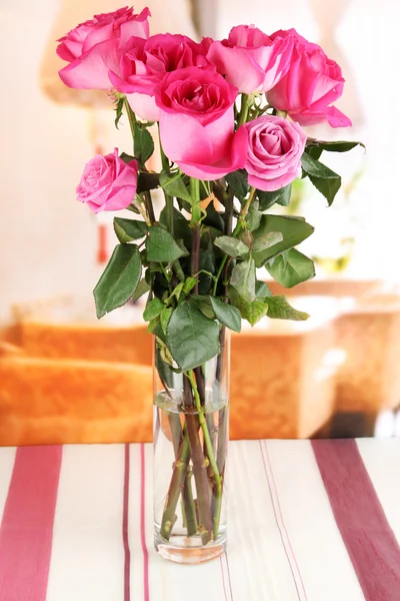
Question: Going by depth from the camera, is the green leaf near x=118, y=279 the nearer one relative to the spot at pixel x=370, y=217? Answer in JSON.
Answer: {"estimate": true}

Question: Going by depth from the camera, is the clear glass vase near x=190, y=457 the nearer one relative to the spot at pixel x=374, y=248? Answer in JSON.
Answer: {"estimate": true}

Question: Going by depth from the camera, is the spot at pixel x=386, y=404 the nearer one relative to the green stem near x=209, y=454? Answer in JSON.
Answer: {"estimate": false}

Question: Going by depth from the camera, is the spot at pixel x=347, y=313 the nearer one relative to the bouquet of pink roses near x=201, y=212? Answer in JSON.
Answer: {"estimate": false}

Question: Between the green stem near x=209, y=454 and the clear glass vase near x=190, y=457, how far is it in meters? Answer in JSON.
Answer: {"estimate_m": 0.02}

